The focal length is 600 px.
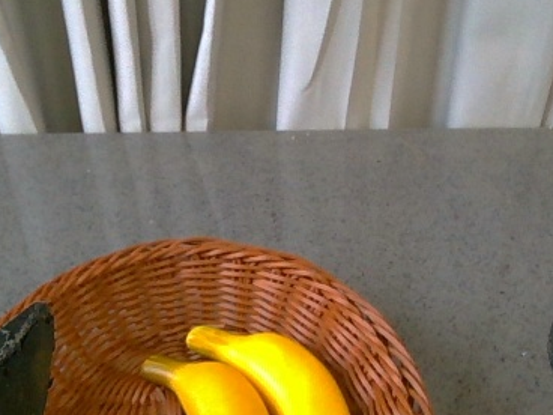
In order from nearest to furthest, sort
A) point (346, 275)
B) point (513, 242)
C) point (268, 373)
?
1. point (268, 373)
2. point (346, 275)
3. point (513, 242)

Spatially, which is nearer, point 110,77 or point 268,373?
point 268,373

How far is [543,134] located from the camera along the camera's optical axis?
65.6 cm

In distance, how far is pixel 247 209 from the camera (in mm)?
536

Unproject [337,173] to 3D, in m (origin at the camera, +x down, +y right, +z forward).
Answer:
(-0.033, 0.059, 0.585)

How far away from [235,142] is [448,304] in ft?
0.962

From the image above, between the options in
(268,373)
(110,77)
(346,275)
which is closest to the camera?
(268,373)

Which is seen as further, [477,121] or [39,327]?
[477,121]

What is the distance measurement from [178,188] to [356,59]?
221 mm

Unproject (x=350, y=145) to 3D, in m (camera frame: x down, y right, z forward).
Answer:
(-0.066, 0.078, 0.634)

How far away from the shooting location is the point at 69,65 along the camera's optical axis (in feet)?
2.100

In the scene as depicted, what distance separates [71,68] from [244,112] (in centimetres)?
19.6

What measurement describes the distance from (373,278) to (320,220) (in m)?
0.083

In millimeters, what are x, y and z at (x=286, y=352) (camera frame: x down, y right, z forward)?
(80, 5, 335)

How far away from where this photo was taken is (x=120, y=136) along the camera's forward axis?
0.648 metres

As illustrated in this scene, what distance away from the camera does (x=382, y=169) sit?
59.4cm

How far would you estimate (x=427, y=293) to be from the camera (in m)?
0.449

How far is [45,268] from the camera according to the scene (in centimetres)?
46.9

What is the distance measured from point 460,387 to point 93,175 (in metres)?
0.383

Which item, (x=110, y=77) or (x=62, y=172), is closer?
(x=62, y=172)

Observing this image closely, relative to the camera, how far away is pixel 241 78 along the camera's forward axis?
63.5cm

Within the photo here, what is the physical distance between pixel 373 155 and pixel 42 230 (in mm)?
327

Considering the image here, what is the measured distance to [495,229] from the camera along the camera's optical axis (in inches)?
20.25
